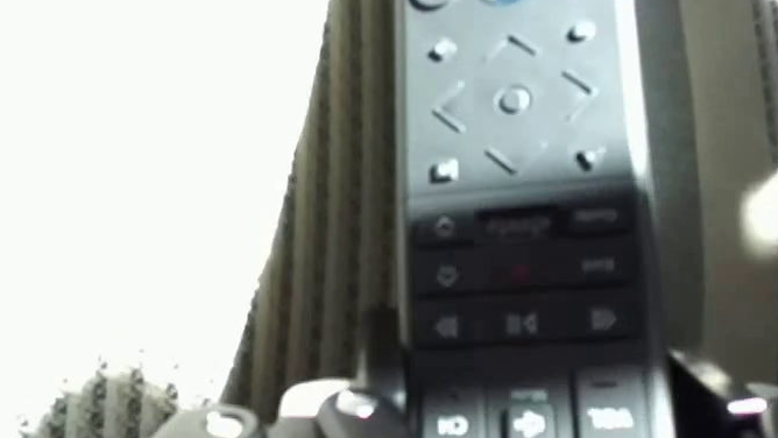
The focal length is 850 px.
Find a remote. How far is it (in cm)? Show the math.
Location: (537, 388)
Edge pixels: (399, 215), (651, 192)
Apparent size = sqrt((651 - 399)^2 + (215 - 192)^2) = 253 px
Physical size ≈ 4.3 cm
Distance = focal length * physical size / apparent size = 850 * 4.3 / 253 = 14.4 cm
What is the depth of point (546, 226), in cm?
14.4
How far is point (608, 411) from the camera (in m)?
0.134
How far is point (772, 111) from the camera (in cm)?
22.1
